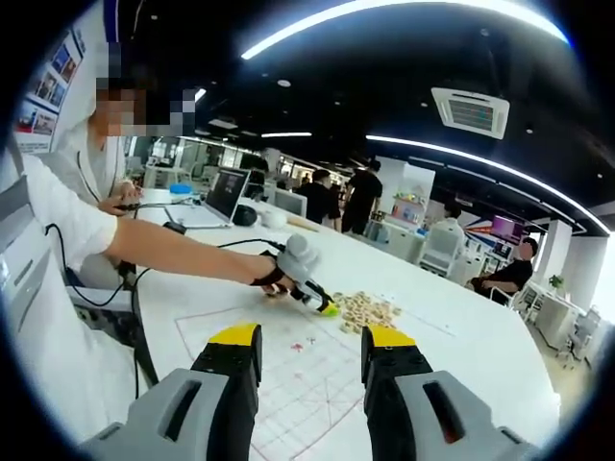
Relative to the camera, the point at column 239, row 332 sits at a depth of 9.1 cm.
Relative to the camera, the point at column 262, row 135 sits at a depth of 504.0 cm.
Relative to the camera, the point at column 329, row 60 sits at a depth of 182.2 cm.
